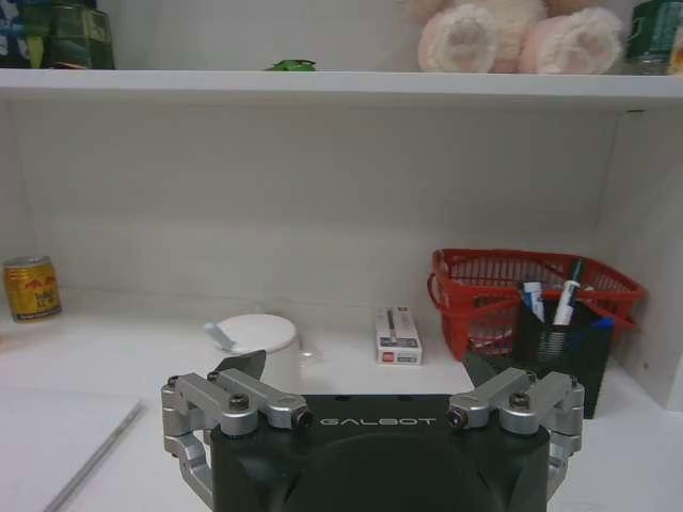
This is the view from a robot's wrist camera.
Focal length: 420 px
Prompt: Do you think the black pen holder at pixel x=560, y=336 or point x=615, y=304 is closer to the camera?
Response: The black pen holder at pixel x=560, y=336, I think.

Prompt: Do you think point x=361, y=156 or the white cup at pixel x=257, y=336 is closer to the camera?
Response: The white cup at pixel x=257, y=336, I think.

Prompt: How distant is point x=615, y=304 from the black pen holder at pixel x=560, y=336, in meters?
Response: Around 0.136m, point to point.

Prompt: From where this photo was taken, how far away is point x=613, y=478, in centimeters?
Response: Looks like 37.5cm.

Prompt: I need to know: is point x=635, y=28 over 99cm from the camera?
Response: no

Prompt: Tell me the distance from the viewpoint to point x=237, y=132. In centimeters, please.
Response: 66.8cm or so.

